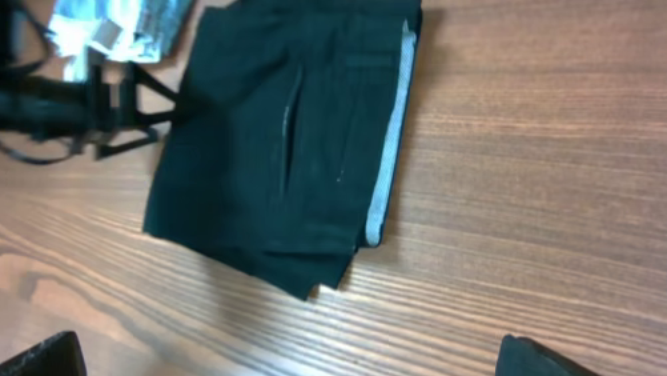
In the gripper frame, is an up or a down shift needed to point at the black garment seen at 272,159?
Down.
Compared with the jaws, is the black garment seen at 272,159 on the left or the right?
Left.
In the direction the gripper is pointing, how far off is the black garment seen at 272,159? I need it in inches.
12.9 in.
